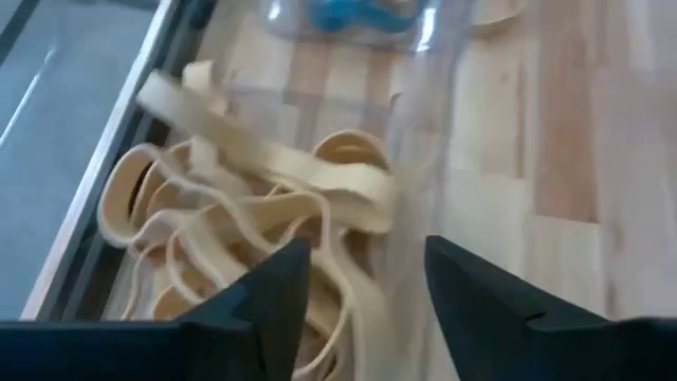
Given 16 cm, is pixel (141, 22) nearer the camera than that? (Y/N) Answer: N
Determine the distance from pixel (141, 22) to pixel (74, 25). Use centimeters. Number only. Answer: 5.2
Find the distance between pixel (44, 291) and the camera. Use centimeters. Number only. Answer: 17.1
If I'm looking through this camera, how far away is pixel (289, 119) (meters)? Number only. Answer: 0.222
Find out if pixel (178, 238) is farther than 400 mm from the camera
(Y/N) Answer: N
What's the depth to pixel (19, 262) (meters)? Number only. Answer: 0.186
